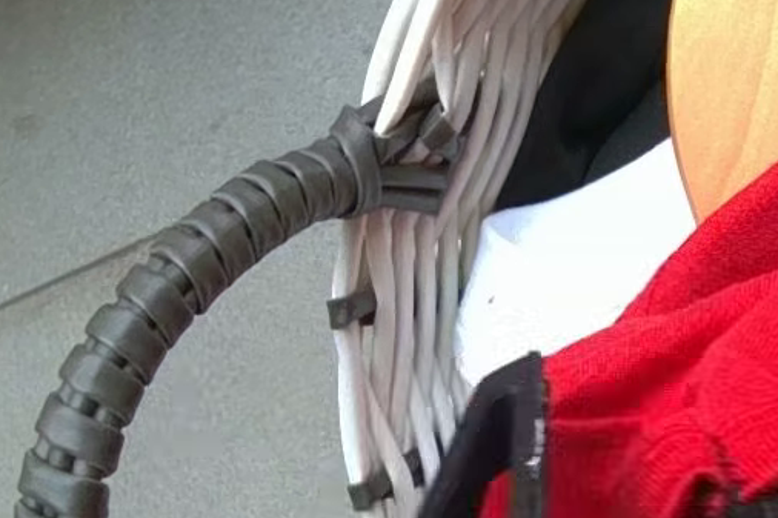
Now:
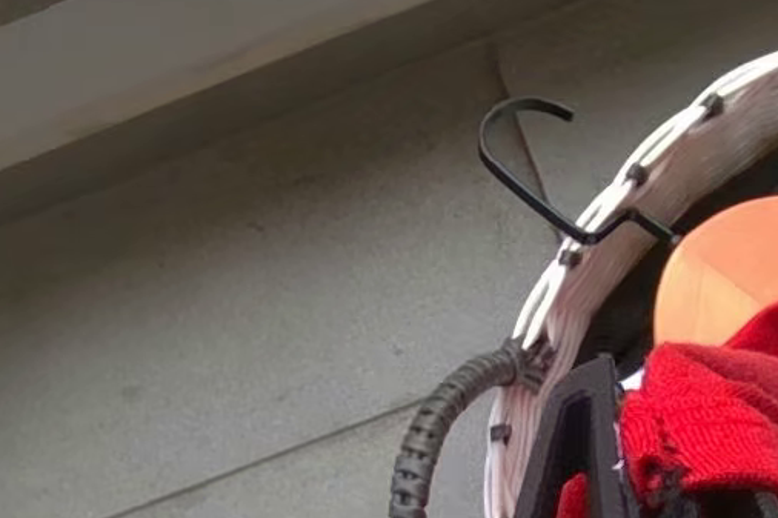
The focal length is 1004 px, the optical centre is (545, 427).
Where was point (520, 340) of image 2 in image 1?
[373, 111]
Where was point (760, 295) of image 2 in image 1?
out of view
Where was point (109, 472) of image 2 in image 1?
[21, 233]
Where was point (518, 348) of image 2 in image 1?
[365, 132]
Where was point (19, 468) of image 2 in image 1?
out of view
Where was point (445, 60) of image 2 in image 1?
out of view
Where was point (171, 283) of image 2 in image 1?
out of view
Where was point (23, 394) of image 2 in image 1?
out of view
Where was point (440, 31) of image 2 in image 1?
out of view
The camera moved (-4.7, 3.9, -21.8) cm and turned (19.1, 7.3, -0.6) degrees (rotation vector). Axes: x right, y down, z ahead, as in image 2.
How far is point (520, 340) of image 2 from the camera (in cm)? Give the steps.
Match in image 1: (373, 111)
Lens distortion: small
Without the rotation = (373, 111) rotated by (-19.1, -7.3, 0.6) degrees = (250, 450)
Parallax in x = 250 − 520 = -270 px
Pixels from centre = 250 − 545 = -295 px
Depth = (focal length × move right − pixels from centre × move ahead) ÷ parallax = (1004 × (-4.7) − (-295) × (-21.8)) ÷ (-270) = (-4718.8 − 6431) ÷ (-270) = -11149.8 ÷ (-270) = 41.3 cm
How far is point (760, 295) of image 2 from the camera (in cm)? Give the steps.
Match in image 1: out of view, so can't triangulate
Depth by eye ≈ 39.2 cm
